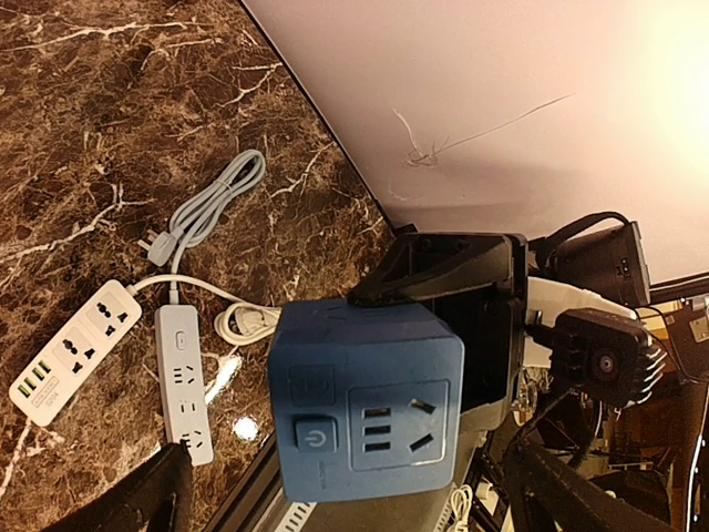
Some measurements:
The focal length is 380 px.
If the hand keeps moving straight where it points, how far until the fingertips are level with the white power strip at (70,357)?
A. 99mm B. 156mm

B

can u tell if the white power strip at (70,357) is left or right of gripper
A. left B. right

A

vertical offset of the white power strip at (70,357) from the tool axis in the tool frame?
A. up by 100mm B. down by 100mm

B

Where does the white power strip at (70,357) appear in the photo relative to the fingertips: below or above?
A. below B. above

B

